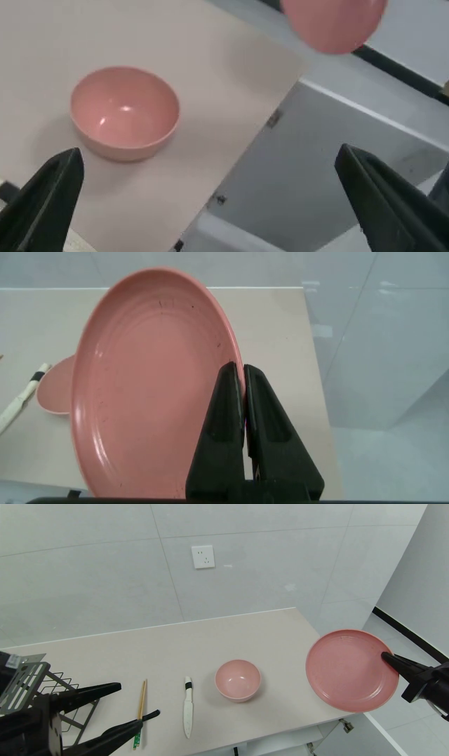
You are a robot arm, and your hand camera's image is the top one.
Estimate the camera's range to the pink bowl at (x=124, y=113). 49.0 cm
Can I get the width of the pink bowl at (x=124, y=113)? 14.1 cm
